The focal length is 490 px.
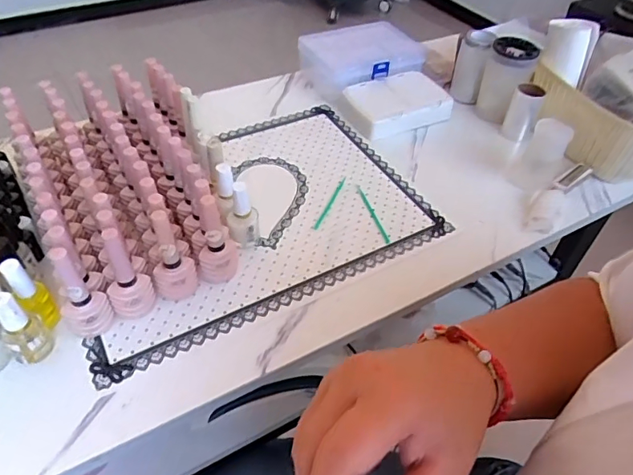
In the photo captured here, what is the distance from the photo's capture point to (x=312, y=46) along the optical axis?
71.1 cm

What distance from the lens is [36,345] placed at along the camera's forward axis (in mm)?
406

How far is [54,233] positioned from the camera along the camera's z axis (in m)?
0.383

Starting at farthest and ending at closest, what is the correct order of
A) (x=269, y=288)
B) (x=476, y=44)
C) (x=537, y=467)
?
(x=476, y=44) → (x=269, y=288) → (x=537, y=467)

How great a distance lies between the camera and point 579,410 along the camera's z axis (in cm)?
29.2

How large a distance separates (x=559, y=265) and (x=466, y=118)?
263mm

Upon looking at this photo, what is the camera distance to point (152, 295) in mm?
449

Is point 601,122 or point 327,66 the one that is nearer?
point 601,122

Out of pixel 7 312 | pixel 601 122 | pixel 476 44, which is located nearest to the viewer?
pixel 7 312

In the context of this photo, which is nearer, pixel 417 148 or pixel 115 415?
pixel 115 415

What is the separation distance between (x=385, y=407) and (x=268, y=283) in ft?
0.863

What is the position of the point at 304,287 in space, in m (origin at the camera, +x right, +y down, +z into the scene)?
(-0.012, 0.049, 0.484)

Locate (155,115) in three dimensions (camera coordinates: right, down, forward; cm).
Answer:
(-16.0, -12.1, 49.5)

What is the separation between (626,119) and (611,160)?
0.163ft

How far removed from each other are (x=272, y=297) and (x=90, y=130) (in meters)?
0.306

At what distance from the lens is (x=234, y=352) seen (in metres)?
0.433

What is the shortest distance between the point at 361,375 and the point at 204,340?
230mm

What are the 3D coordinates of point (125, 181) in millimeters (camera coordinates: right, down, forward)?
(-196, -57, 513)

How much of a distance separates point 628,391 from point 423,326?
411mm

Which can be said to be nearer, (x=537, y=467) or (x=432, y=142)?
(x=537, y=467)

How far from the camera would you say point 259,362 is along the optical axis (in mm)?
427

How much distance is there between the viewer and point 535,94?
0.620 metres

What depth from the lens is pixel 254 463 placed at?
0.545 meters
